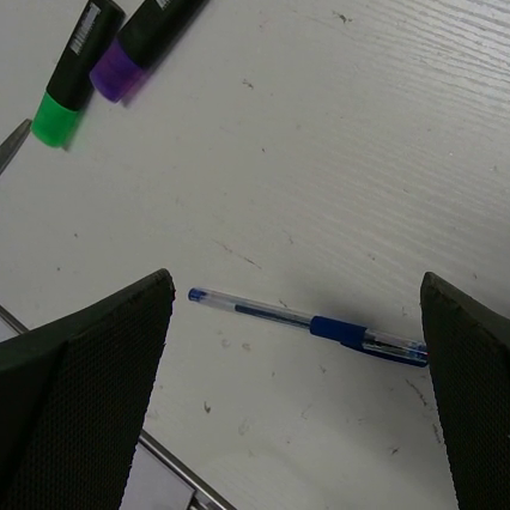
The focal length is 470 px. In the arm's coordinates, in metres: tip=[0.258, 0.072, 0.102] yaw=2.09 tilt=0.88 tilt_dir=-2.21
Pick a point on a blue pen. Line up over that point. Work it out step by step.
Blue pen: at (327, 329)
Going straight down, the gripper lands at: (386, 246)
Gap right in the image ≈ -0.029 m
Gap up in the image ≈ -0.045 m
Image right, in the arm's axes = (cos(yaw), sin(yaw)) = (cos(2.09), sin(2.09)) = (-0.496, 0.868)
Image up, in the arm's axes = (-sin(yaw), cos(yaw)) = (-0.868, -0.496)
Move = gap right × image right + gap up × image up = -0.029 × (-0.496, 0.868) + (-0.045) × (-0.868, -0.496) = (0.053, -0.003) m
Target = tip + move = (0.258, 0.072) + (0.053, -0.003) = (0.311, 0.069) m
Distance to move = √(0.053² + (-0.003)²) = 0.053 m
Lined up already (within 0.02 m)? 0.053 ≥ 0.02, so no
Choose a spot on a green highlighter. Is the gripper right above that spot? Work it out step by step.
Green highlighter: at (71, 74)
Going straight down, the gripper lands at: (386, 246)
Gap right in the image ≈ -0.207 m
Gap up in the image ≈ 0.100 m
Image right, in the arm's axes = (cos(yaw), sin(yaw)) = (cos(2.09), sin(2.09)) = (-0.496, 0.868)
Image up, in the arm's axes = (-sin(yaw), cos(yaw)) = (-0.868, -0.496)
Move = gap right × image right + gap up × image up = -0.207 × (-0.496, 0.868) + 0.100 × (-0.868, -0.496) = (0.016, -0.229) m
Target = tip + move = (0.258, 0.072) + (0.016, -0.229) = (0.274, -0.157) m
Distance to move = √(0.016² + (-0.229)²) = 0.230 m
Lined up (within 0.02 m)? 0.230 ≥ 0.02, so no
